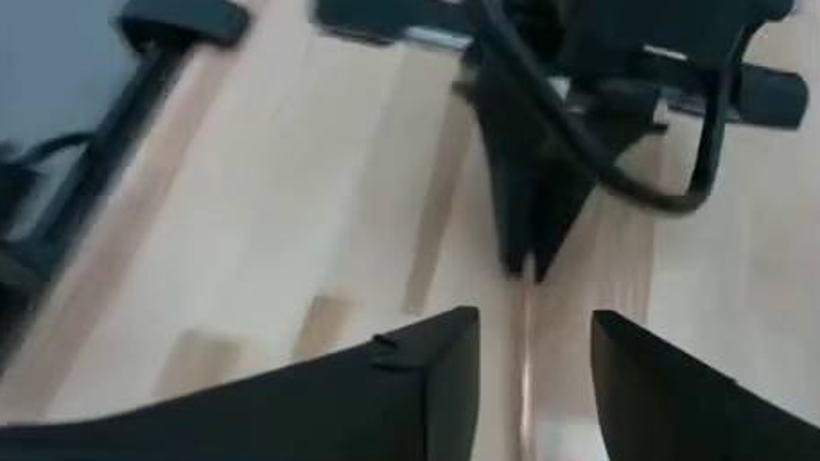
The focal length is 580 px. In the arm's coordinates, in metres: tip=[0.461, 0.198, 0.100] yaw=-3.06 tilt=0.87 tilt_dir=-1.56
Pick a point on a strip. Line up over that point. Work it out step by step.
Strip: at (528, 357)
Where the gripper would land: (485, 442)
Gap right in the image: about 0.017 m
Gap up in the image: about 0.032 m
Image right, in the arm's axes = (cos(yaw), sin(yaw)) = (cos(-3.06), sin(-3.06)) = (-0.997, -0.082)
Image up, in the arm's axes = (-sin(yaw), cos(yaw)) = (0.082, -0.997)
Move = gap right * image right + gap up * image up = 0.017 * (-0.997, -0.082) + 0.032 * (0.082, -0.997) = (-0.014, -0.033) m
Target = tip + move = (0.461, 0.198) + (-0.014, -0.033) = (0.447, 0.165) m
Length of the move = sqrt((-0.014)^2 + (-0.033)^2) = 0.036 m
Lined up already (within 0.02 m)? 0.036 >= 0.02, so no
